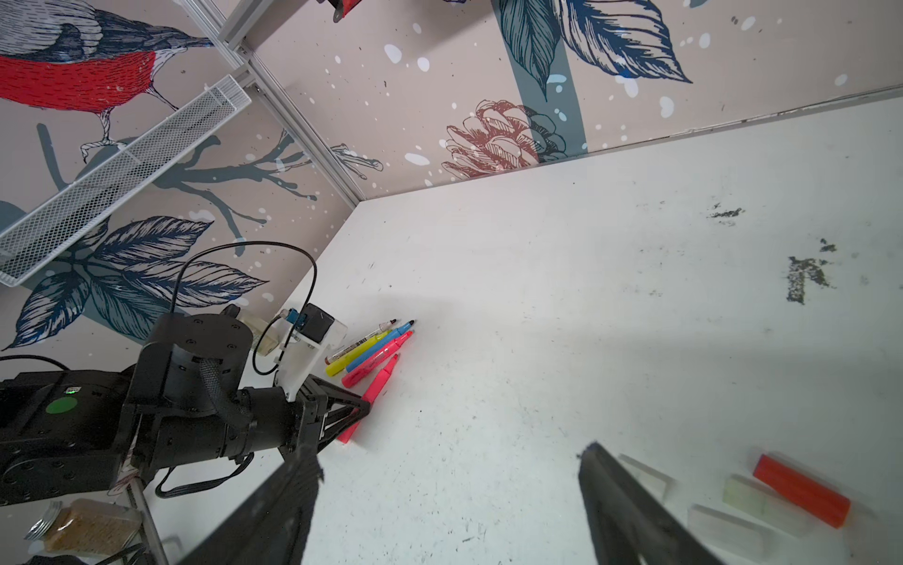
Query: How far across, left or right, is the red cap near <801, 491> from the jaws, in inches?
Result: 8.3 in right to line up with the red cap near <801, 491>.
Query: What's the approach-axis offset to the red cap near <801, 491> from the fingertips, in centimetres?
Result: Roughly 5.2 cm ahead of the tips.
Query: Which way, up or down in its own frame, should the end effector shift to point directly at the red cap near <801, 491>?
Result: In gripper coordinates, the vertical direction toward the red cap near <801, 491> is down.
